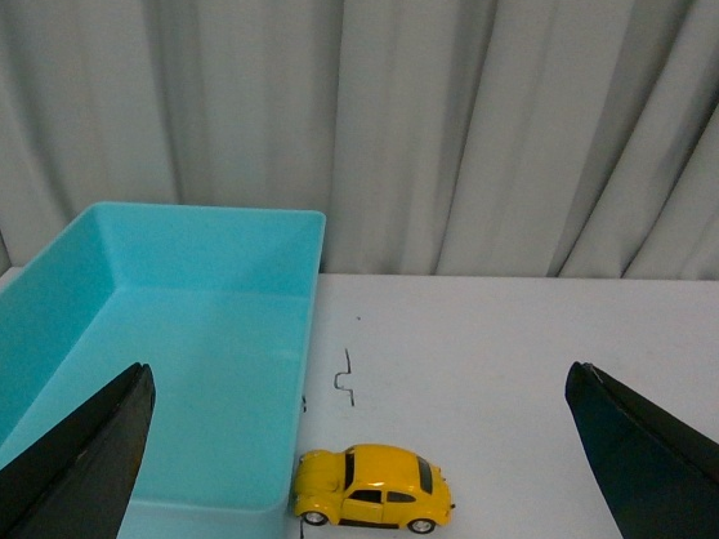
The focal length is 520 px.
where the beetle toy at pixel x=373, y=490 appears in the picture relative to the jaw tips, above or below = below
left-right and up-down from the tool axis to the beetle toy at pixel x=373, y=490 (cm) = right by 3 / down by 22
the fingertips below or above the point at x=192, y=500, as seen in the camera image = above
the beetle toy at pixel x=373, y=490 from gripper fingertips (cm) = 25
